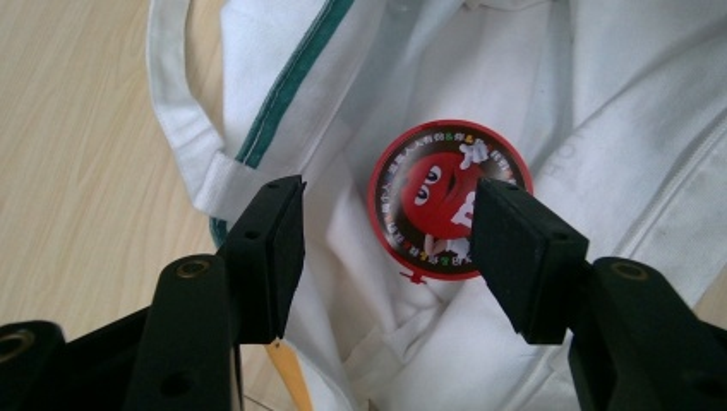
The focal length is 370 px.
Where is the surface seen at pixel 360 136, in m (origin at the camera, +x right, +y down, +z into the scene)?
(-0.002, -0.043, 0.231)

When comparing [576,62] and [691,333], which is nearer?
[691,333]

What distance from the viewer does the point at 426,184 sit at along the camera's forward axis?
0.15 m

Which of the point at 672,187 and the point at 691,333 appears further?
the point at 672,187

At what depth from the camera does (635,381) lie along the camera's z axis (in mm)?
52

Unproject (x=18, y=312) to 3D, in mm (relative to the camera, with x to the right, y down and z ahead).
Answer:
(-245, 76, 262)

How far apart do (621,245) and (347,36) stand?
0.16 m

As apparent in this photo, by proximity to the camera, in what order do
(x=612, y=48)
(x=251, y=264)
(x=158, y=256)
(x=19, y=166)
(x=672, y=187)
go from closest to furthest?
(x=251, y=264) < (x=672, y=187) < (x=612, y=48) < (x=158, y=256) < (x=19, y=166)

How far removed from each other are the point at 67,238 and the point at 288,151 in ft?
0.70

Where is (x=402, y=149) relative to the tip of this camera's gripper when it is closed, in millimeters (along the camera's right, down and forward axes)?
(6, -25, 40)

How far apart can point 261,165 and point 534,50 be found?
0.18m

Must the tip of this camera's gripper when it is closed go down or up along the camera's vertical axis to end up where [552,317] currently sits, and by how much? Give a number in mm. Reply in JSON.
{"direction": "down", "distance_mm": 22}

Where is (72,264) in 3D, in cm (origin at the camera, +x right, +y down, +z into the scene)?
(-20.3, 4.1, 25.8)

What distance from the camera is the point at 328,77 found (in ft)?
0.50

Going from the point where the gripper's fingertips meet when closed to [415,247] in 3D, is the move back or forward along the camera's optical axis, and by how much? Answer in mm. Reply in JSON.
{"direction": "forward", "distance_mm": 35}

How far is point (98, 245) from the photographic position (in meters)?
0.26

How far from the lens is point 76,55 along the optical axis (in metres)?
0.28

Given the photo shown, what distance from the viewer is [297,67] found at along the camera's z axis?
14.3 cm

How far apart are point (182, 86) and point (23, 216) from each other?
0.532 feet

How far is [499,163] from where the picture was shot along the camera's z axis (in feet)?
0.47

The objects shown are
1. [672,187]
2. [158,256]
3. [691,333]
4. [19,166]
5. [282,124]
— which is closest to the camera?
[691,333]

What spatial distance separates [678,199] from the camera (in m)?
0.17

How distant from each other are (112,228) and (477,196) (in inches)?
10.03

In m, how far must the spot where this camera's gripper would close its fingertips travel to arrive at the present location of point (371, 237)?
0.09

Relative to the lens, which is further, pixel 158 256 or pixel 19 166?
pixel 19 166

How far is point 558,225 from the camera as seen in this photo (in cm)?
8.1

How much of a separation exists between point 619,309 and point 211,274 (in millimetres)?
72
